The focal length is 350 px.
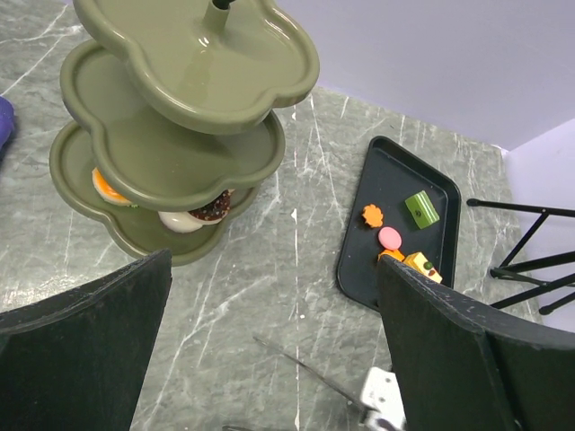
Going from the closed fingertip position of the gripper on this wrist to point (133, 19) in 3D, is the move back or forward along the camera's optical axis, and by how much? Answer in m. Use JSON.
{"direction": "forward", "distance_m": 0.116}

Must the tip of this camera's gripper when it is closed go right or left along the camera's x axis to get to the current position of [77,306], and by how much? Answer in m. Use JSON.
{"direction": "left", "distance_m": 0.045}

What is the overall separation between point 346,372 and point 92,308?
0.505 meters

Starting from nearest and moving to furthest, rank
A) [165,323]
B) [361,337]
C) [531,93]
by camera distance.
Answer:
[165,323] → [361,337] → [531,93]

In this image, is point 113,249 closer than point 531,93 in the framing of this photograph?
Yes

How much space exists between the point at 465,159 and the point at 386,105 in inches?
9.56

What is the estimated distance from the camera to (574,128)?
80.0cm

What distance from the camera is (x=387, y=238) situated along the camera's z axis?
0.632 metres

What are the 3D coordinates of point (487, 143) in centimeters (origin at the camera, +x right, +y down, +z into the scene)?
(51.7, -19.2, 89.6)

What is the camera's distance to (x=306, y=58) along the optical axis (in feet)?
1.102

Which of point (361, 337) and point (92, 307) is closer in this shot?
point (92, 307)

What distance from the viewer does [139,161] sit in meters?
0.348

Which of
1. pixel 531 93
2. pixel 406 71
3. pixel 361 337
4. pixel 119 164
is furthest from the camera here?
pixel 531 93

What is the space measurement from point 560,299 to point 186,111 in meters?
0.835

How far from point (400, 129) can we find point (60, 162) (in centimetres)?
63.7

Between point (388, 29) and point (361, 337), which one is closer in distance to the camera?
point (361, 337)

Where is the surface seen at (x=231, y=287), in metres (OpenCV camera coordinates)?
(-0.078, 0.099, 0.496)

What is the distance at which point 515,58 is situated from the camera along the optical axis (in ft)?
2.135

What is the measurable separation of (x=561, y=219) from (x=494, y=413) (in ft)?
3.055

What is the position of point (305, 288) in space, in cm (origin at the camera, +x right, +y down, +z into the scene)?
(3.0, 11.0, 54.5)

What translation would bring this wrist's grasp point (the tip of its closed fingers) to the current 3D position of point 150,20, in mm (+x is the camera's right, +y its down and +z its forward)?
(-101, -174, 126)

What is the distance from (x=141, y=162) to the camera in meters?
0.348

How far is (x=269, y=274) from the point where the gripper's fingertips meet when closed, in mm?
385

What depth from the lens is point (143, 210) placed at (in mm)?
473

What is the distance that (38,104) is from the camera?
1.536 ft

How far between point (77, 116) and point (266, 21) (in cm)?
20.5

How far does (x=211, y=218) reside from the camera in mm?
454
